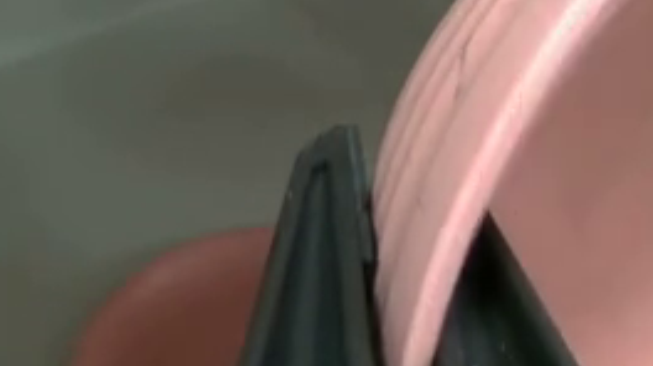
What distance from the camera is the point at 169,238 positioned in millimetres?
478

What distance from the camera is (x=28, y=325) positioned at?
1.423ft

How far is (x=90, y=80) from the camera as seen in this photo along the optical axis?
0.61 m

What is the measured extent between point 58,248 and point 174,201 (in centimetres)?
7.3

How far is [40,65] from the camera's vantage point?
24.66 inches

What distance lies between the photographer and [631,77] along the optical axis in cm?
14.0

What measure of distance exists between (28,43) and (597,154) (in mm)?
580

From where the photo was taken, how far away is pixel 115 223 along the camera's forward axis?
48.6 cm

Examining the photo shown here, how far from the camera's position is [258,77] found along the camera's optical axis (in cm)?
61.0

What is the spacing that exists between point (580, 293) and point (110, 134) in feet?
1.47

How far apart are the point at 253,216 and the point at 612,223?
350mm

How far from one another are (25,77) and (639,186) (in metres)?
0.55

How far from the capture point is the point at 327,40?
623 millimetres

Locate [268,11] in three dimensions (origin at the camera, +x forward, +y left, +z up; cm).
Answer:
(67.8, 4.6, 14.1)

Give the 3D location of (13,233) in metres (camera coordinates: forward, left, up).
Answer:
(0.481, 0.184, -0.030)

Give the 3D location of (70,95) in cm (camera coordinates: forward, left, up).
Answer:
(59.5, 18.4, 6.3)

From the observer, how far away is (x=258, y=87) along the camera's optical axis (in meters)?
0.60

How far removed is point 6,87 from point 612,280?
0.55 m
